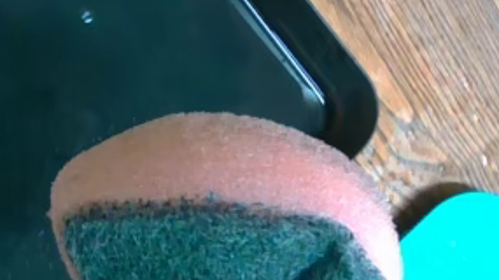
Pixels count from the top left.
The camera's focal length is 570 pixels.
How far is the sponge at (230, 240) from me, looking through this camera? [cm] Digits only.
7
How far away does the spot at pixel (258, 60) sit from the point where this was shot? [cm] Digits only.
31
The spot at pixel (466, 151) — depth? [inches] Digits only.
14
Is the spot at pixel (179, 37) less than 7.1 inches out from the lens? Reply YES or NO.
NO
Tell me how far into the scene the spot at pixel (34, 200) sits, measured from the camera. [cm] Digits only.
27
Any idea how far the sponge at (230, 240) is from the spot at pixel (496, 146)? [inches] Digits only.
14
